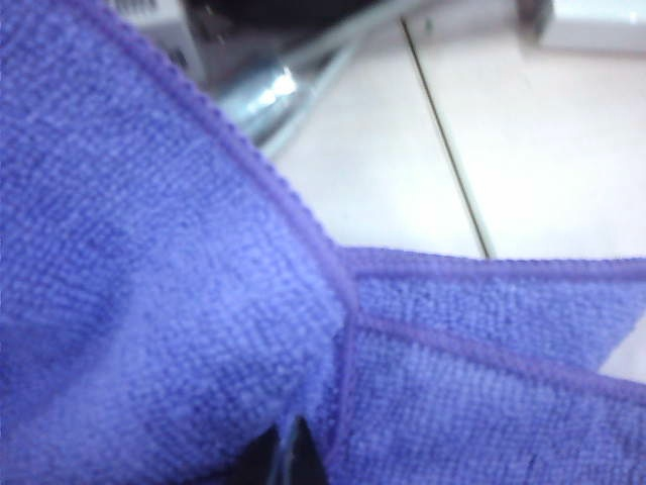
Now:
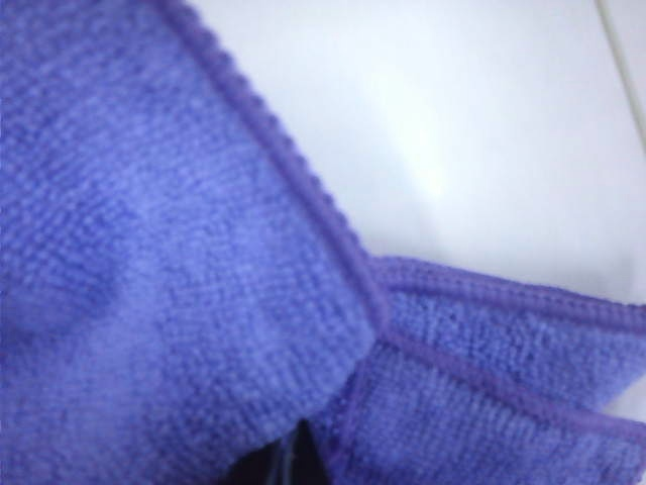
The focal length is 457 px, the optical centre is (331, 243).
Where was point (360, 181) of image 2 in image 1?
out of view
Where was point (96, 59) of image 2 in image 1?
moved
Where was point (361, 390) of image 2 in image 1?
moved
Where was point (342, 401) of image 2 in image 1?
moved
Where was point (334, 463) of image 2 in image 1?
moved
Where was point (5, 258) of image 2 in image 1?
moved
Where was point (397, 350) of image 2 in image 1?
moved
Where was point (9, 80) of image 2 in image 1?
moved
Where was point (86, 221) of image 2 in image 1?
moved
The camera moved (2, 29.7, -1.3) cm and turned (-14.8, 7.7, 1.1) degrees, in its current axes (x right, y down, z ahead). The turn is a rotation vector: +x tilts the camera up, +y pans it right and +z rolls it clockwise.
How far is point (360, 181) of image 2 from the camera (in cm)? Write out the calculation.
In image 1: out of view, so can't triangulate
Depth ≈ 10.9 cm
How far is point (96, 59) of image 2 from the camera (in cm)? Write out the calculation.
In image 1: it moved, so can't triangulate
Depth ≈ 9.0 cm
